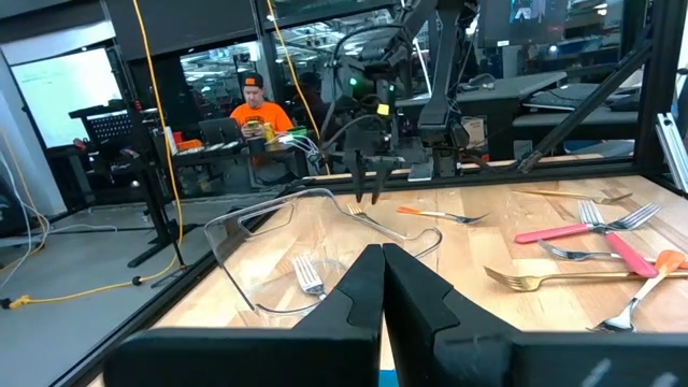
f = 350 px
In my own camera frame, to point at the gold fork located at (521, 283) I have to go down.
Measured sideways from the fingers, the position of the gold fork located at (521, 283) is 7.3 in right.
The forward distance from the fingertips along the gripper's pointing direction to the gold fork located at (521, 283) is 9.3 in.
